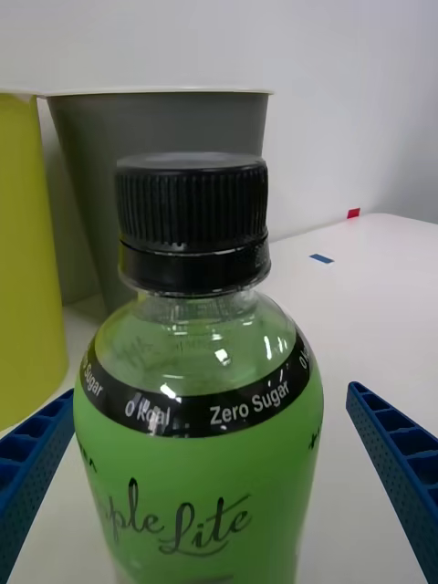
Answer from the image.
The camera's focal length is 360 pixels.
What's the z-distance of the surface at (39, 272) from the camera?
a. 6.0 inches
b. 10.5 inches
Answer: b.
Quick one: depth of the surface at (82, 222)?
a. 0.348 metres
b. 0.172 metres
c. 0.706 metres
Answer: a.
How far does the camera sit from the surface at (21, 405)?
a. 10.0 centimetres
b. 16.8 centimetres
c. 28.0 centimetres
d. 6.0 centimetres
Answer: c.
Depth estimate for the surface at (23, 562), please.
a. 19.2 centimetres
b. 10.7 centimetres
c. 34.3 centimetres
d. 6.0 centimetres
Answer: a.
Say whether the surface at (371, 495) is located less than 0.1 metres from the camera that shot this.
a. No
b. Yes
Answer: a.
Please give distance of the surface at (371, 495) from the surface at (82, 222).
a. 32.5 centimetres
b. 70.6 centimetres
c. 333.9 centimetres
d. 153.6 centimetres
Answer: a.
